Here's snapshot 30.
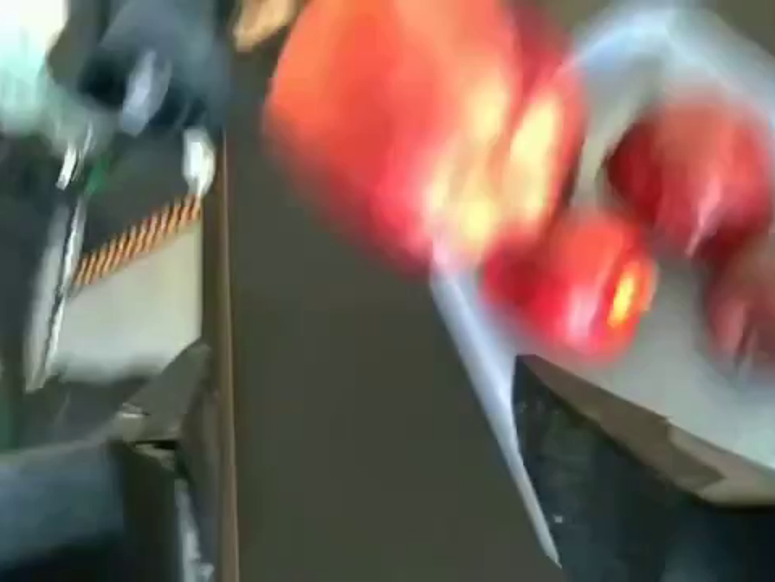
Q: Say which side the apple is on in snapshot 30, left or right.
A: right
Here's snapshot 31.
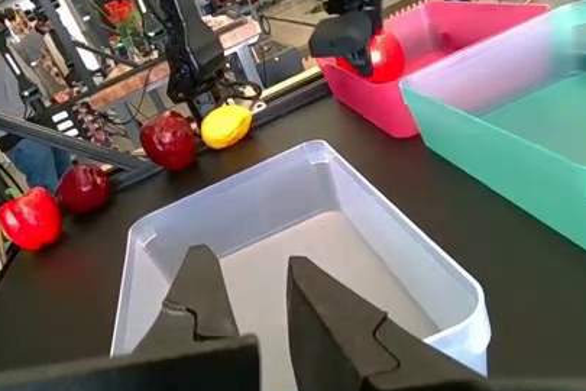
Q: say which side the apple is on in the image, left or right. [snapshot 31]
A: left
